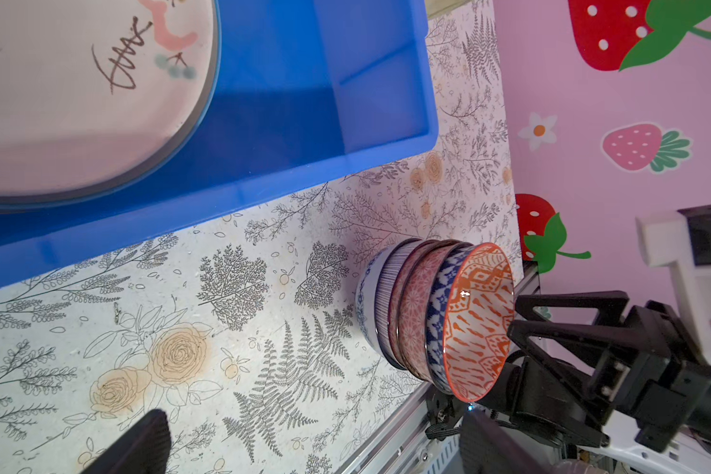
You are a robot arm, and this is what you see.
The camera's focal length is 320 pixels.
If one sentence says the orange-patterned ceramic bowl at [481, 302] is not left of centre and another says the orange-patterned ceramic bowl at [481, 302] is not right of centre, which sentence is correct, the second or the first?
The first

Taking x to grow rightward, would the offset dx = x_object - x_centre for the orange-patterned ceramic bowl at [481, 302] be positive or negative?
Positive

